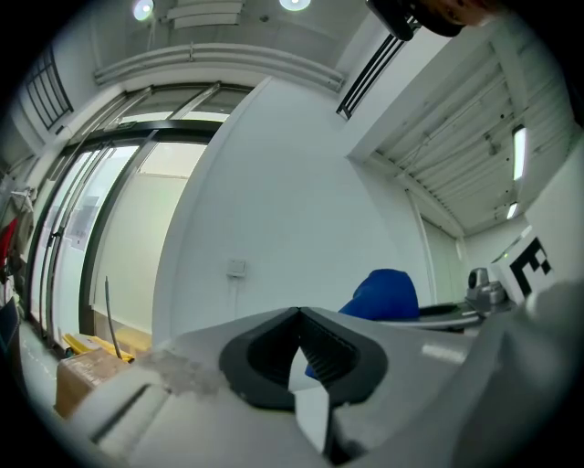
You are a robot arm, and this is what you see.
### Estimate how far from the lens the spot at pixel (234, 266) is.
It's 22.8 inches away.

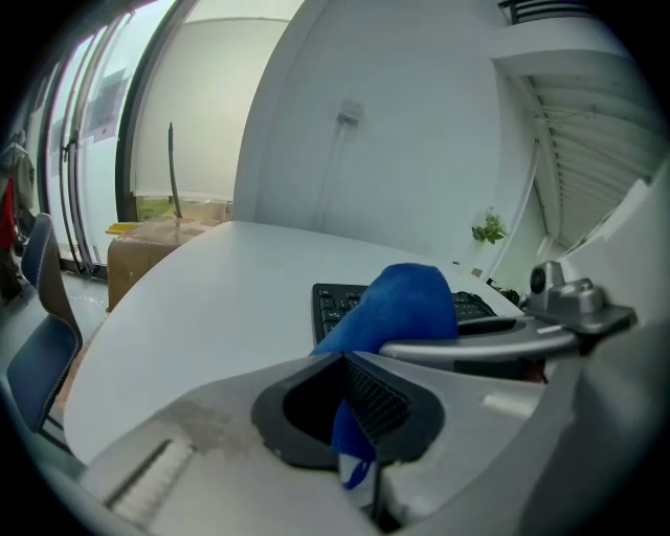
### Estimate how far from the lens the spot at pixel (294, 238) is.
It's 17.4 inches away.

